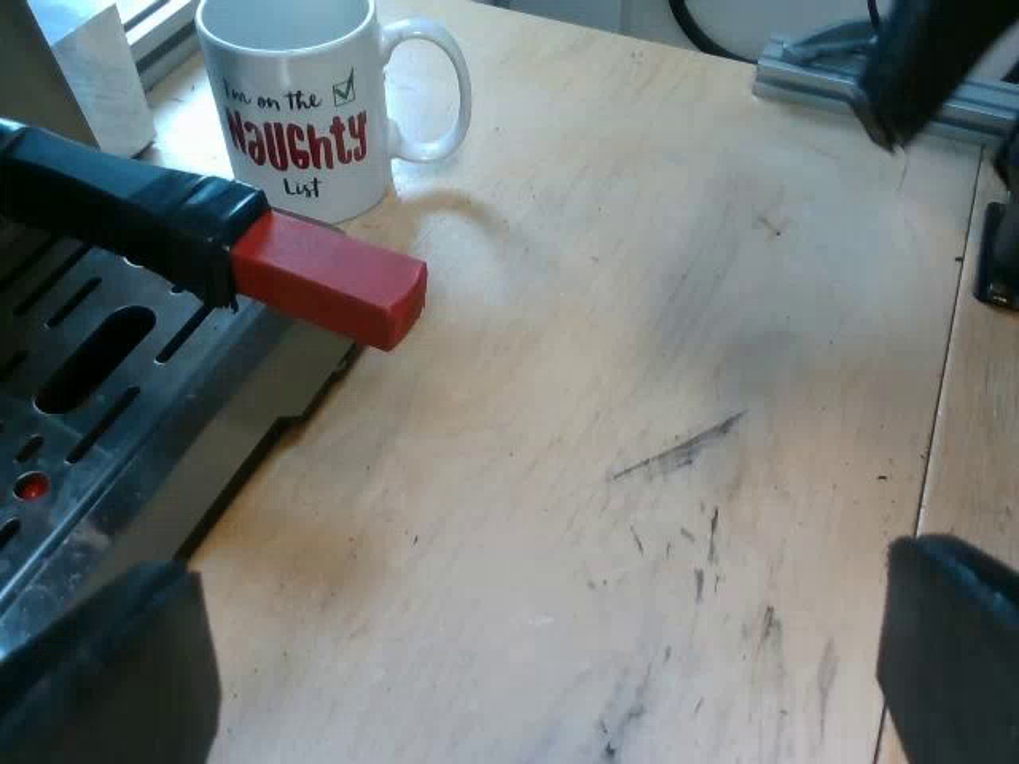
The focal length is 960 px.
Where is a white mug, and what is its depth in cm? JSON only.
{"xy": [303, 112], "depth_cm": 43.9}
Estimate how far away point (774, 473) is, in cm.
39.3
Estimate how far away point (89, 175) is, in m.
0.25
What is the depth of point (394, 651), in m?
0.34
